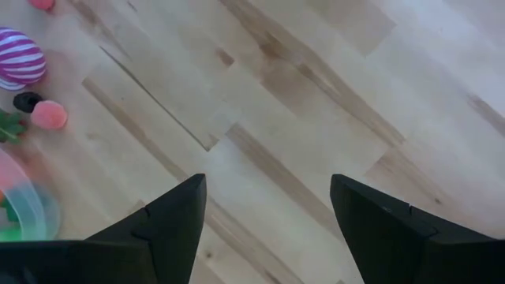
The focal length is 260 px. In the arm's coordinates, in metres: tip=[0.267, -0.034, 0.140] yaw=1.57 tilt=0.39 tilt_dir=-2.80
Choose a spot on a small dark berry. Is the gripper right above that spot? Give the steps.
Small dark berry: at (27, 99)
Going straight down, the gripper lands at: (283, 160)
Error right in the picture ≈ -0.264 m
Error up in the picture ≈ 0.063 m
Picture right, in the arm's axes = (cos(yaw), sin(yaw)) = (cos(1.57), sin(1.57)) = (0.001, 1.000)
Picture up, in the arm's axes = (-sin(yaw), cos(yaw)) = (-1.000, 0.001)
Move = error right * picture right + error up * picture up = -0.264 * (0.001, 1.000) + 0.063 * (-1.000, 0.001) = (-0.063, -0.264) m
Goal = tip + move = (0.267, -0.034) + (-0.063, -0.264) = (0.204, -0.298) m
Distance to move = sqrt((-0.063)^2 + (-0.264)^2) = 0.271 m
Lined up (within 0.02 m)? 0.271 >= 0.02, so no
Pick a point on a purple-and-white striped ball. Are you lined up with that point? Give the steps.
Purple-and-white striped ball: at (21, 55)
Going straight down, the gripper lands at: (283, 160)
Error right in the picture ≈ -0.249 m
Error up in the picture ≈ 0.102 m
Picture right, in the arm's axes = (cos(yaw), sin(yaw)) = (cos(1.57), sin(1.57)) = (0.001, 1.000)
Picture up, in the arm's axes = (-sin(yaw), cos(yaw)) = (-1.000, 0.001)
Move = error right * picture right + error up * picture up = -0.249 * (0.001, 1.000) + 0.102 * (-1.000, 0.001) = (-0.102, -0.249) m
Goal = tip + move = (0.267, -0.034) + (-0.102, -0.249) = (0.165, -0.283) m
Distance to move = sqrt((-0.102)^2 + (-0.249)^2) = 0.269 m
Lined up (within 0.02 m)? 0.269 >= 0.02, so no
